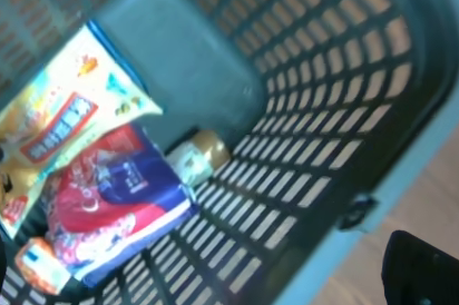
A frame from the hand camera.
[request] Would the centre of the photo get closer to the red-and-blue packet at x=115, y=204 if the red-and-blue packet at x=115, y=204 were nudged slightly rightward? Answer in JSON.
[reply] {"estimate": "yes"}
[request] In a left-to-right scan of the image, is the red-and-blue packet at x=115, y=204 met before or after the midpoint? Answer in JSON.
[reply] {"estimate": "before"}
